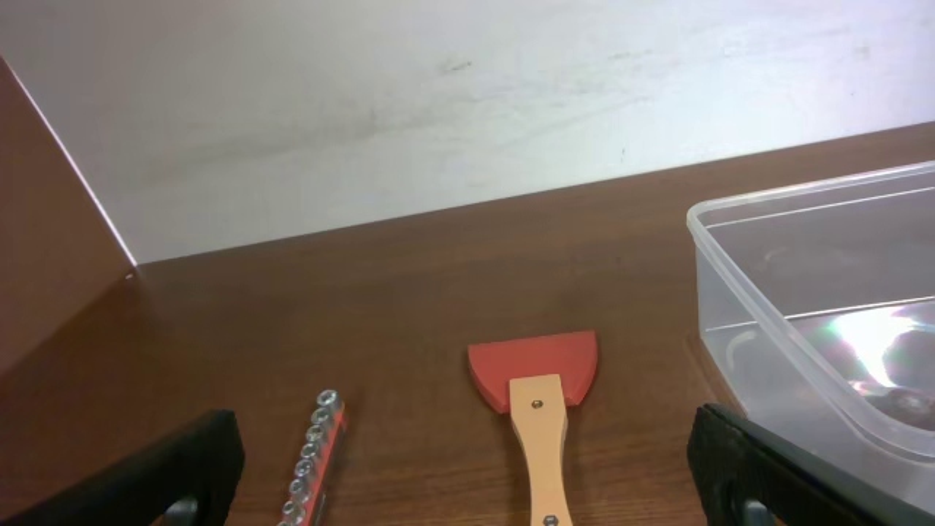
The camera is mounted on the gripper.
(1) Along the approach direction, how far is the orange-bladed scraper past the fingertips?
Solution: 19.3 centimetres
(2) What's the camera depth reading for the container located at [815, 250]?
Solution: 30.4 centimetres
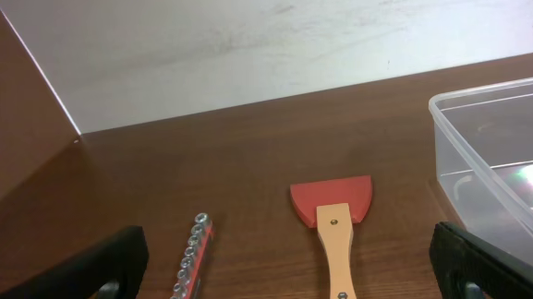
(3) Along the approach direction, how far is the container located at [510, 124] past the fingertips?
Solution: 20.7 centimetres
(4) What's the camera depth reading for the orange-bladed scraper?
Solution: 33.0 centimetres
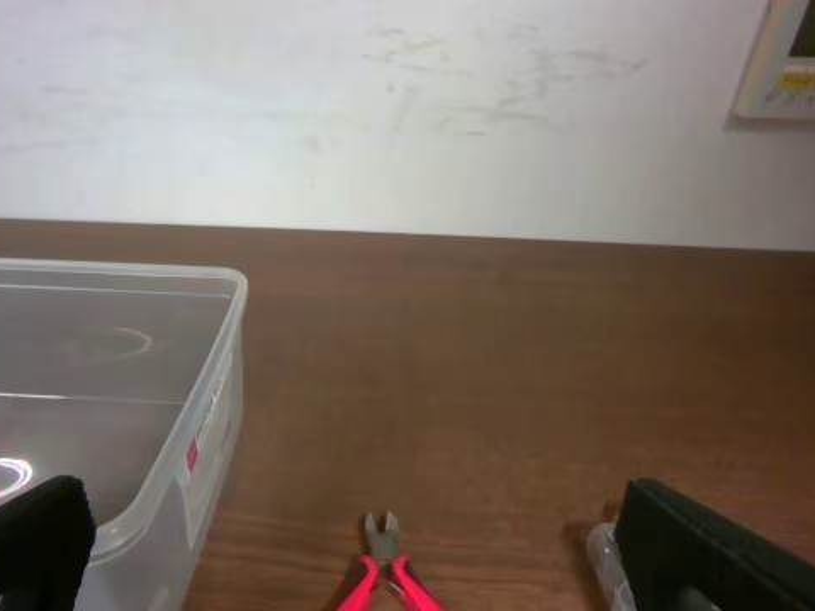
(5) Along the approach direction, how far is the container located at [16, 372] past the fingertips?
Solution: 23.7 centimetres
